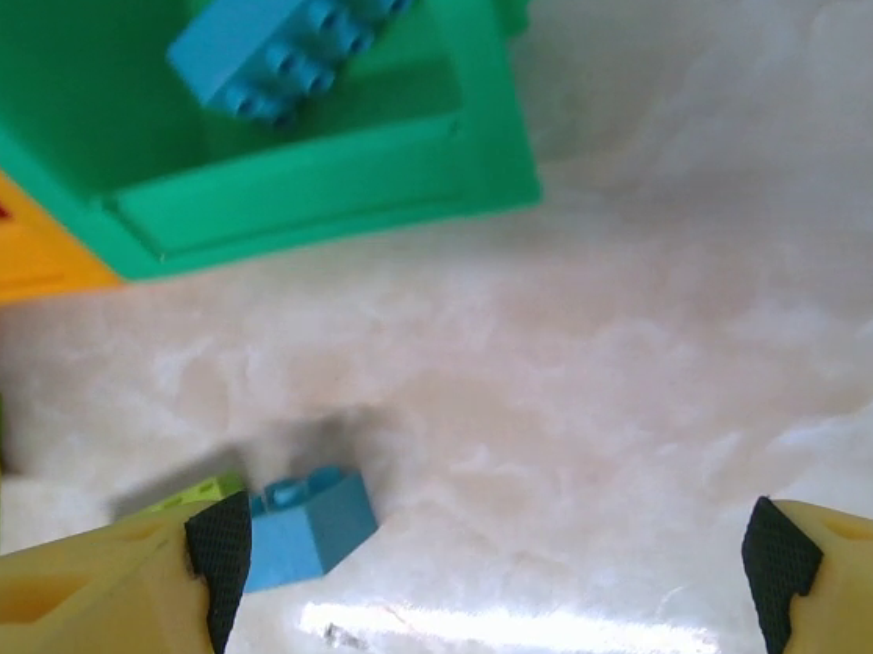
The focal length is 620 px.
Question: If the green bin at (459, 183) were picked up and set down at the small blue brick at (310, 520), which way would it have moved across the image: left or right?
Answer: left

Question: In screen terms, is the small blue brick at (310, 520) up or down from the green bin at (459, 183)?
Answer: down

